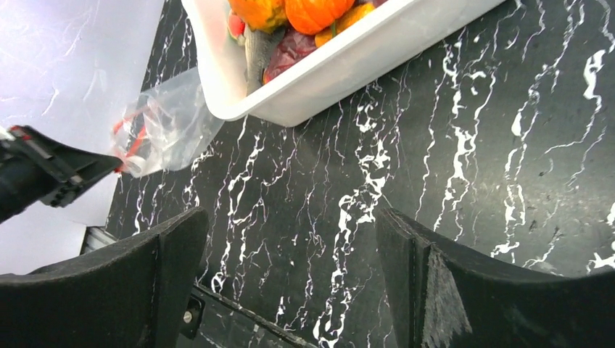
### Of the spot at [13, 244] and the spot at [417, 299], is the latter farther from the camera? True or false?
False

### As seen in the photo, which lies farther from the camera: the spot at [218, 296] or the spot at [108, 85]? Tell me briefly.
Farther: the spot at [108, 85]

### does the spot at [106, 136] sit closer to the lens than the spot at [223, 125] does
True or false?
False

